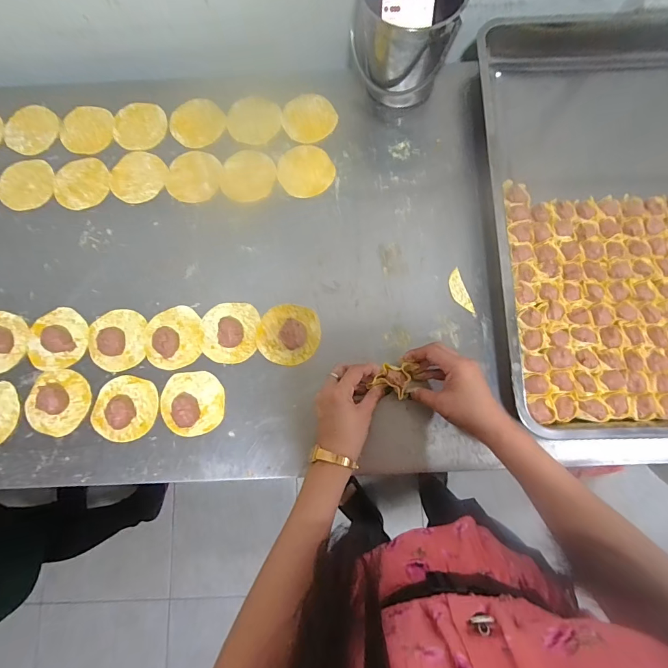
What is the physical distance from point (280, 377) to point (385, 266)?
20.8cm

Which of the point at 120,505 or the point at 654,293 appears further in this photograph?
the point at 120,505

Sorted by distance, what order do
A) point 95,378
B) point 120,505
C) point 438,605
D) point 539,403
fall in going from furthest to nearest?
1. point 120,505
2. point 95,378
3. point 539,403
4. point 438,605

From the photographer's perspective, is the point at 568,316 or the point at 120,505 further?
the point at 120,505

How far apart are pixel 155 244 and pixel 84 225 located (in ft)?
0.37

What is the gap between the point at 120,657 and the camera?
111.5cm

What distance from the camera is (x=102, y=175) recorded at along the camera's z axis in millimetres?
561

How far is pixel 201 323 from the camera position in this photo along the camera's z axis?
50.7cm

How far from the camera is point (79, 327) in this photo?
1.676 ft

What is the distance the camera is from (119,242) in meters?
0.54

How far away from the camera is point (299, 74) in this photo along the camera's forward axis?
62.0 centimetres

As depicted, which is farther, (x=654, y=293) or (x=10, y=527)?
(x=10, y=527)

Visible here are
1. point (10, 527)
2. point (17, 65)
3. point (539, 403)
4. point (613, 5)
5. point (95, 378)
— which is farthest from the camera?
point (10, 527)

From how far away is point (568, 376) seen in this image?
452 mm

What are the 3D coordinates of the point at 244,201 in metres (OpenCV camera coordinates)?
(-0.128, -0.190, 0.540)

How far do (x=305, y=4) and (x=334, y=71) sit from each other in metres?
0.10

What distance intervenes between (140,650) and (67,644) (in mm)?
210

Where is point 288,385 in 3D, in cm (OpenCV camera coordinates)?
(-5.9, 6.6, 49.0)

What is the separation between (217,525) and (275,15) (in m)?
1.26

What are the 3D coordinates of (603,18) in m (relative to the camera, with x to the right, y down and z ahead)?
(0.396, -0.462, 0.554)

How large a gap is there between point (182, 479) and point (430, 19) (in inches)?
26.74

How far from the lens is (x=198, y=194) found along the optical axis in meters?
0.55

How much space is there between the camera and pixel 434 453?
46.7 cm
